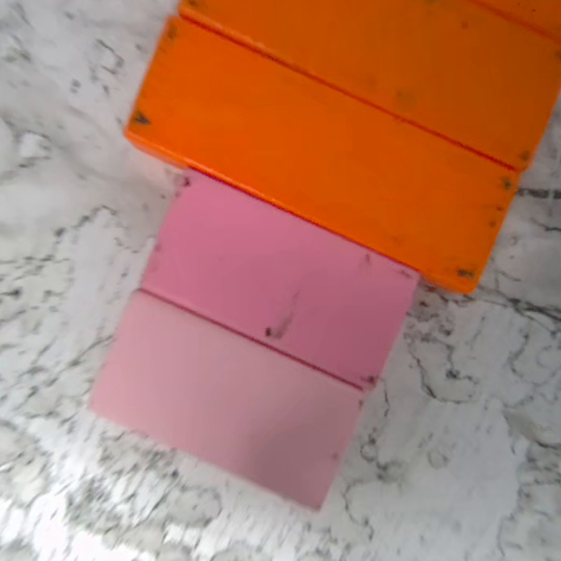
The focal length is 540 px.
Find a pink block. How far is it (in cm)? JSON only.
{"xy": [197, 387], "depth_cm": 12.8}
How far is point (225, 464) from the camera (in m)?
0.129
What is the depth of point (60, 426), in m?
0.143
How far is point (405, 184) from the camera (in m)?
0.127
